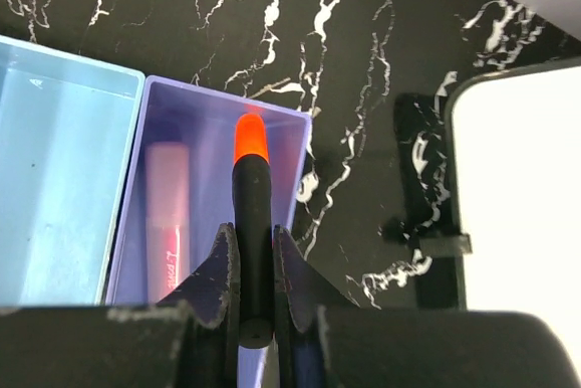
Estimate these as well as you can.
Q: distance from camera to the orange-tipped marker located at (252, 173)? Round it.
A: Approx. 16 centimetres.
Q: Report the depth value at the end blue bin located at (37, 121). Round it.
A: Approx. 21 centimetres.
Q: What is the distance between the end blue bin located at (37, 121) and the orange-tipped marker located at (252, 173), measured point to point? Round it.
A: Approx. 13 centimetres.
